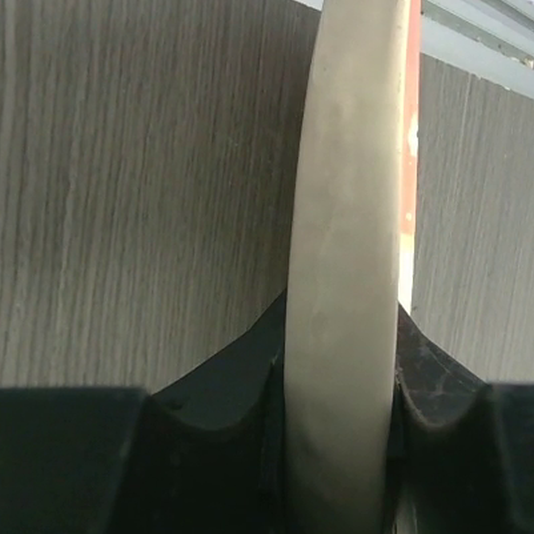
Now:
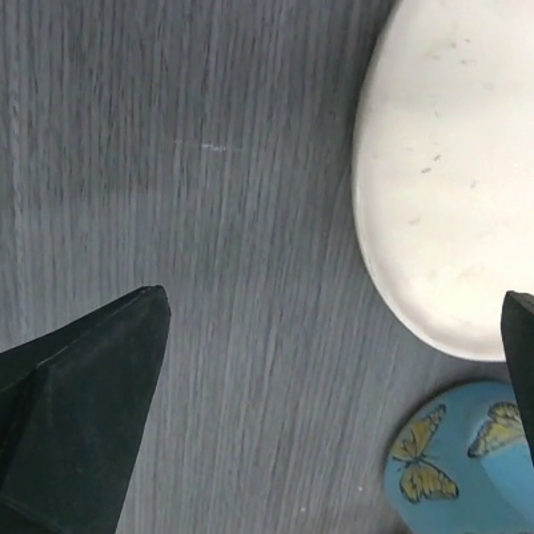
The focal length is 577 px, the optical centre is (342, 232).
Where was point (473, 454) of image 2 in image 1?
out of view
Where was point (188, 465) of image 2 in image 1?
out of view
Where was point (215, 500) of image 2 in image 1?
out of view
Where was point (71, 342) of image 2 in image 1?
on the gripper
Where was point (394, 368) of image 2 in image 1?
out of view
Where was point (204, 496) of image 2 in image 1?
out of view
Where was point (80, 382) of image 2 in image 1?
on the gripper
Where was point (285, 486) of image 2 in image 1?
out of view
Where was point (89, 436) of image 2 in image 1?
on the gripper
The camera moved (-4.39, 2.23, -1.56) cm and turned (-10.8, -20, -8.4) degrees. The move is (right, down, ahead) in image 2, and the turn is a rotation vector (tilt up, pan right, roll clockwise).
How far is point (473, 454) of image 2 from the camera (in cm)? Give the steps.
Match in image 1: out of view, so can't triangulate
Depth by eye ≈ 24.0 cm
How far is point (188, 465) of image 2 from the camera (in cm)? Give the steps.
Match in image 1: out of view, so can't triangulate
Depth by eye ≈ 22.5 cm
